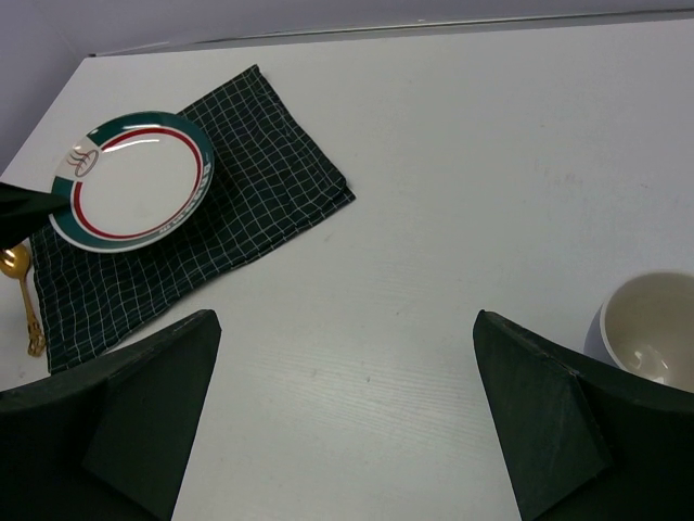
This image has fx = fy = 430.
[request] With 20 cm more along my pointing direction, would I still be short of the cup at [651, 327]?
[reply] No.
[request] What lateral offset separates the cup at [651, 327] from the gripper's fingertips?
[reply] 22.5 cm to the right.
